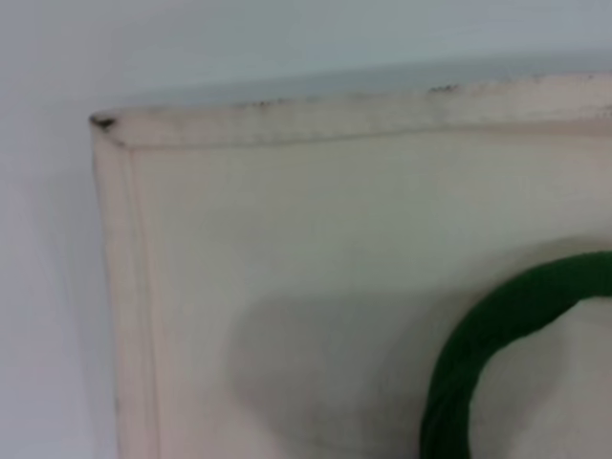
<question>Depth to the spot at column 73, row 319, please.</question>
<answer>about 9.6 in</answer>
